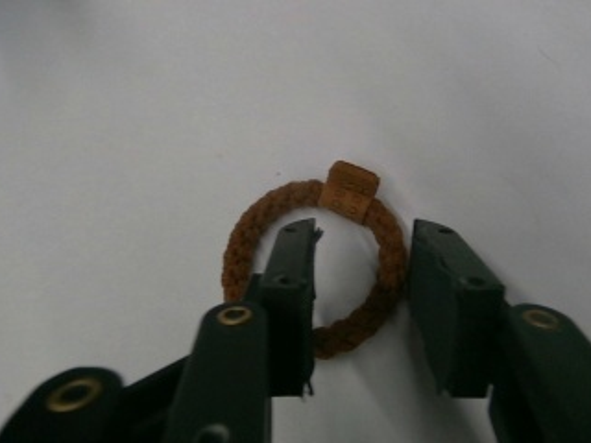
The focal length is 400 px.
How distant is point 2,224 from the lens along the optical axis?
0.153 m

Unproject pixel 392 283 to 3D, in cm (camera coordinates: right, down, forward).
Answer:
(2.6, 1.7, 10.6)

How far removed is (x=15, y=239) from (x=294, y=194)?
4.14 inches

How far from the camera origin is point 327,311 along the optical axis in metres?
0.114

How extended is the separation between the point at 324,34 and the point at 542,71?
0.073 meters

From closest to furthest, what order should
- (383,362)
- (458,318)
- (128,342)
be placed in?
(458,318) < (383,362) < (128,342)

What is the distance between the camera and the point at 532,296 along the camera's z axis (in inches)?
4.00

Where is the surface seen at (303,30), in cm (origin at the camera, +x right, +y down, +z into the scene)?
(0.3, -7.0, 14.6)

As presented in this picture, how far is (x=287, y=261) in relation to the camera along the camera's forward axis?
80mm

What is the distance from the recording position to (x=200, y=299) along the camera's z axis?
12.5 cm

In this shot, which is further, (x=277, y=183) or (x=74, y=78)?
(x=74, y=78)

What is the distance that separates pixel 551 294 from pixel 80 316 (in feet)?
0.462

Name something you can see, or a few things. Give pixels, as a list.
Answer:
- brown braided cord ring [246,240]

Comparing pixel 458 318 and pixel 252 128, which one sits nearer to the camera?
pixel 458 318

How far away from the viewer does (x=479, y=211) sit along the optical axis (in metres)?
0.111

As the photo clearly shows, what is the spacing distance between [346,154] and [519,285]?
0.207 ft

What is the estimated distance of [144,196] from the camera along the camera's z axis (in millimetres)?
141

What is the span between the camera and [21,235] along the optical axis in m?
0.150
